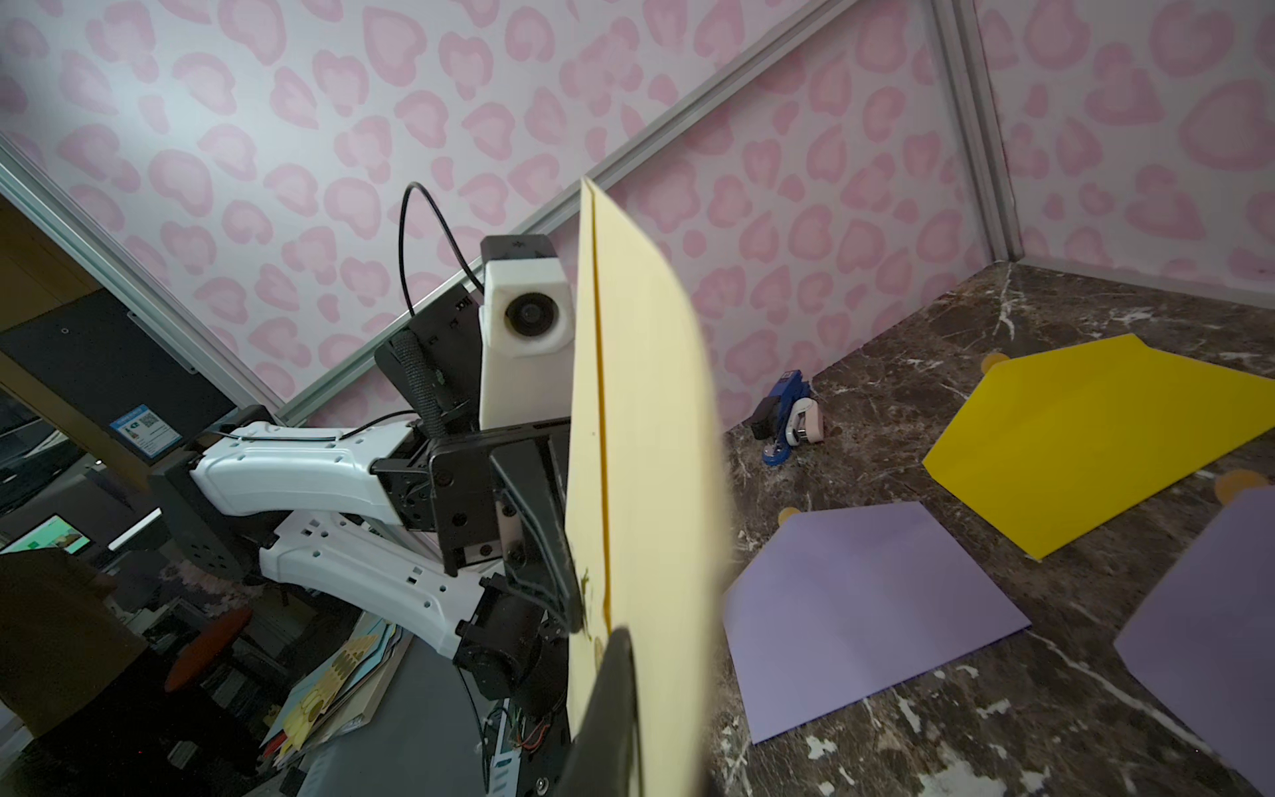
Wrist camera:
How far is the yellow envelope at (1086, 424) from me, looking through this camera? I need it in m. 0.393
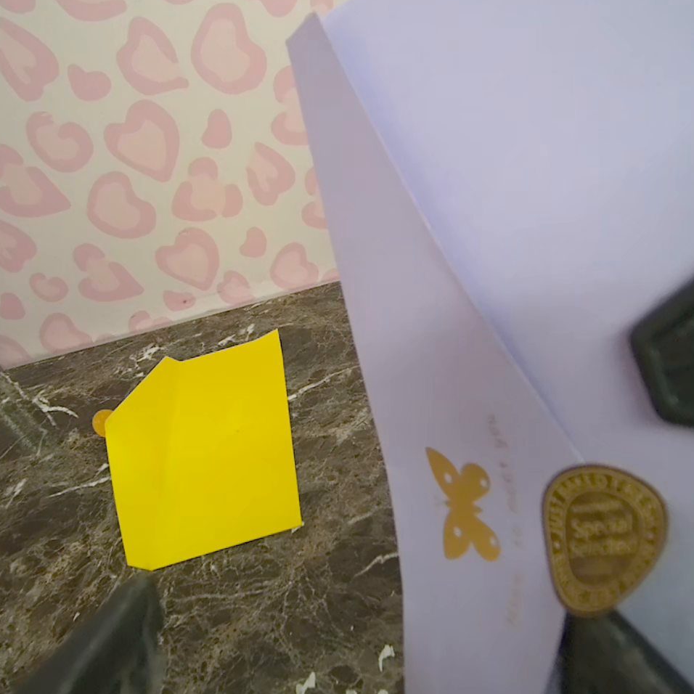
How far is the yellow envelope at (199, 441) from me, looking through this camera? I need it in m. 0.427
